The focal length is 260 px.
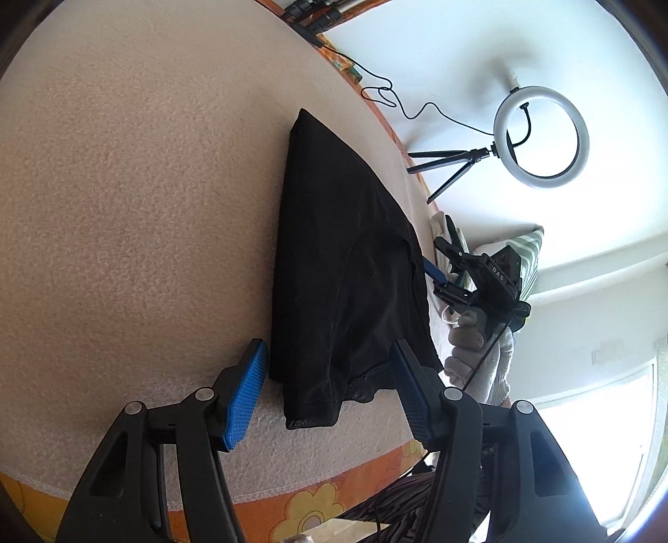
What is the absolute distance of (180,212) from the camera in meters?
0.101

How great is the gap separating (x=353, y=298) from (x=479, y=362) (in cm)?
22.4

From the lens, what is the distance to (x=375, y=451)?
0.596 feet

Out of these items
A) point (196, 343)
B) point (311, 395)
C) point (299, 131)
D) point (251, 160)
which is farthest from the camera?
point (299, 131)

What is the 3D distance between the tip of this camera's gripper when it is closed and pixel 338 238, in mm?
69

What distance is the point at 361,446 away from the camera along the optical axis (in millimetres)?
167

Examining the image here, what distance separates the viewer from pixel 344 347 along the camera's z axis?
15.7 cm

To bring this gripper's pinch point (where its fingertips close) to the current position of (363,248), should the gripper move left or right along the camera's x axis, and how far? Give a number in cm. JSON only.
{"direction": "right", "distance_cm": 2.6}

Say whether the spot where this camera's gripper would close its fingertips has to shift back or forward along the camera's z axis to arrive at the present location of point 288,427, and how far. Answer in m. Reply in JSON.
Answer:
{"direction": "back", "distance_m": 0.022}

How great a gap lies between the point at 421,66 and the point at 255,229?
20.12 inches

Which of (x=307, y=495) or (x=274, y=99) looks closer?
(x=307, y=495)

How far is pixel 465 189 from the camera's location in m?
0.679

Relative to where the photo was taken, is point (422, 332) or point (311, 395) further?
point (422, 332)

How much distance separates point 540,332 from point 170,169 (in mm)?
1900

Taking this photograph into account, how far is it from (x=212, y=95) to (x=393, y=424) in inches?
12.11

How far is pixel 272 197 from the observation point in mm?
152

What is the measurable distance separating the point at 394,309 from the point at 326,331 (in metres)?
0.095

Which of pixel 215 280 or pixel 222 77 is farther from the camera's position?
pixel 222 77

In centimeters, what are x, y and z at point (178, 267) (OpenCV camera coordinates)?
(-6.4, -0.5, 9.7)

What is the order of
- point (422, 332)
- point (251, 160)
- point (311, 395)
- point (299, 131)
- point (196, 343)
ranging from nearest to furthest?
point (196, 343), point (311, 395), point (251, 160), point (299, 131), point (422, 332)

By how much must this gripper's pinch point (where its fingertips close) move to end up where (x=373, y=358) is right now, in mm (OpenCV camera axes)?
(33, 24, 51)

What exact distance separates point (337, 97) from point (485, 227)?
2.621 feet

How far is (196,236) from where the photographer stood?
106mm

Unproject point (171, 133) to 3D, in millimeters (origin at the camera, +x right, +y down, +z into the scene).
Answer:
(-83, -75, 100)

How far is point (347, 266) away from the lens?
0.169 meters

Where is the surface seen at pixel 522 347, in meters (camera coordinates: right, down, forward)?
(1.266, 0.459, 1.295)

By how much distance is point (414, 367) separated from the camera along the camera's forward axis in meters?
0.089
